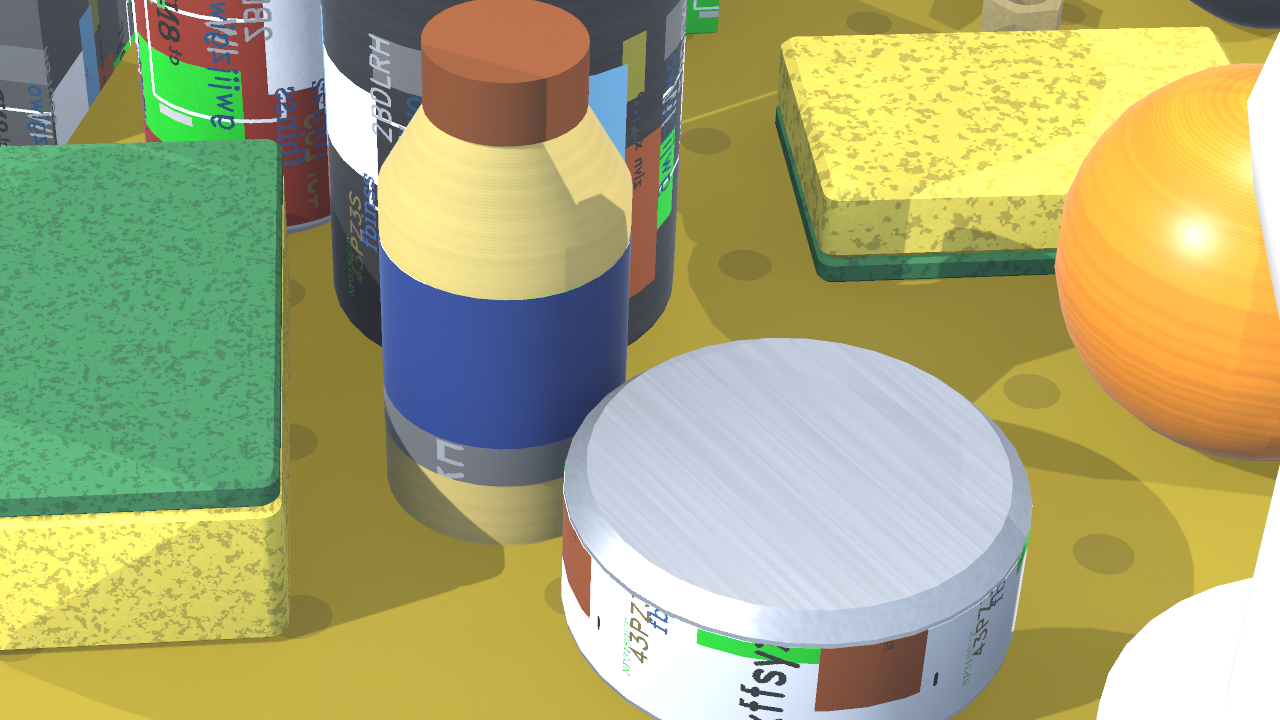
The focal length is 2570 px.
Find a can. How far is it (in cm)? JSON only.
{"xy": [792, 537], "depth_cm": 44.8}
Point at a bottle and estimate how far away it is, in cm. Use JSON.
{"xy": [499, 272], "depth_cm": 45.7}
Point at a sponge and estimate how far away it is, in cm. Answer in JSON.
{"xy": [957, 140], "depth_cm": 57.3}
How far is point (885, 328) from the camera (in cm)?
55.7
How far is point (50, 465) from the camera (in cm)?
45.1
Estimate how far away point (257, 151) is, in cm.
53.4
